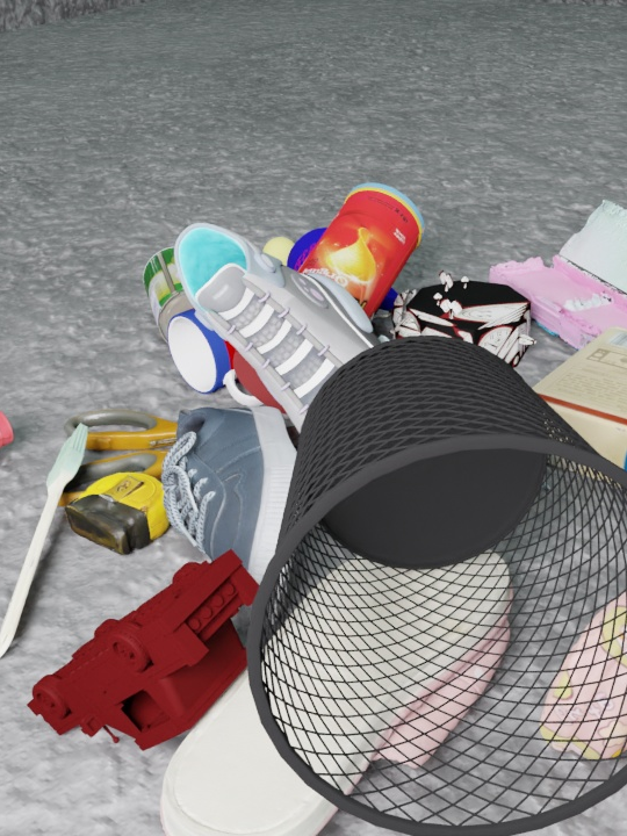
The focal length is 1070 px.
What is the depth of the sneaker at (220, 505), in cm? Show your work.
Edge pixels: (260, 406), (260, 582)
Real size across the line of sight: about 11.9 cm
Size in pixels = 582 - 406 = 176 px
Distance from the camera = focal length * real size / size in pixels = 1070 * 11.9 / 176 = 72.3 cm
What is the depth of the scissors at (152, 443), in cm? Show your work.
Edge pixels: (59, 498), (290, 428)
Real size across the line of sight: about 19.2 cm
Size in pixels = sqrt((290 - 59)^2 + (498 - 428)^2) = 241 px
Distance from the camera = focal length * real size / size in pixels = 1070 * 19.2 / 241 = 85.2 cm
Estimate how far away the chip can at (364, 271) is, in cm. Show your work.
Edge pixels: (235, 376), (414, 204)
Real size across the line of sight: about 21.7 cm
Size in pixels = sqrt((414 - 235)^2 + (376 - 204)^2) = 248 px
Distance from the camera = focal length * real size / size in pixels = 1070 * 21.7 / 248 = 93.6 cm
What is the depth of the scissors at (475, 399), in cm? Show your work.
Edge pixels: (376, 481), (541, 480)
Real size across the line of sight: about 12.3 cm
Size in pixels = sqrt((541 - 376)^2 + (481 - 480)^2) = 165 px
Distance from the camera = focal length * real size / size in pixels = 1070 * 12.3 / 165 = 79.8 cm
